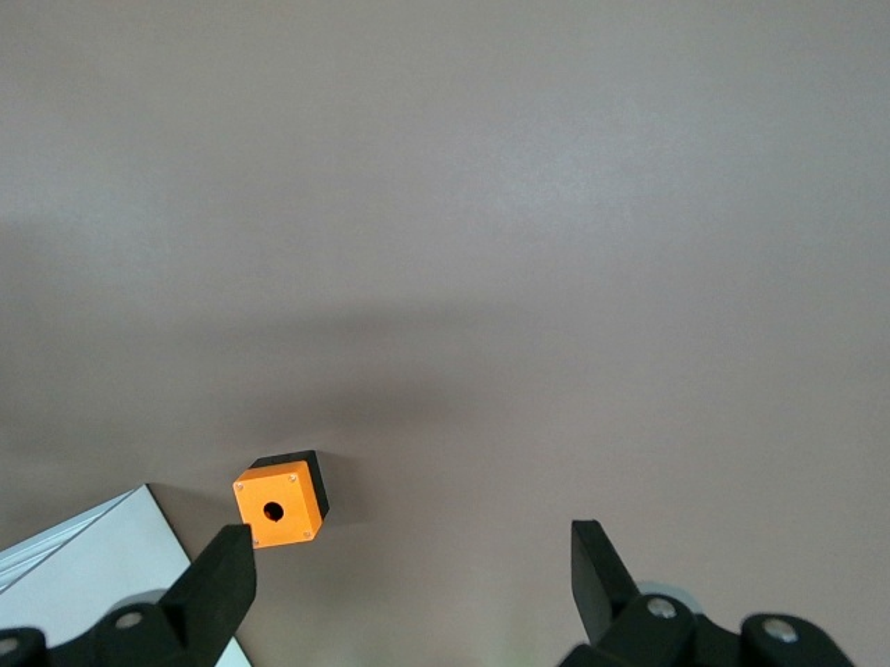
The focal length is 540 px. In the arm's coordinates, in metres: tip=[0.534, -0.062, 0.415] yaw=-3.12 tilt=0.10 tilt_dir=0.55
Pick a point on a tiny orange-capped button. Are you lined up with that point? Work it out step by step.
Tiny orange-capped button: pixel (280, 492)
Spot straight below the gripper: (467, 326)
Gap right in the image ~ -0.193 m
Gap up in the image ~ -0.166 m
Image right, in the arm's axes = (cos(yaw), sin(yaw)) = (cos(-3.12), sin(-3.12)) = (-1.000, -0.022)
Image up, in the arm's axes = (-sin(yaw), cos(yaw)) = (0.022, -1.000)
Move = gap right * image right + gap up * image up = -0.193 * (-1.000, -0.022) + (-0.166) * (0.022, -1.000) = (0.189, 0.170) m
Target = tip + move = (0.534, -0.062) + (0.189, 0.170) = (0.723, 0.108) m
Distance to move = sqrt(0.189**2 + 0.170**2) = 0.254 m
Lined up (within 0.02 m)? 0.254 >= 0.02, so no
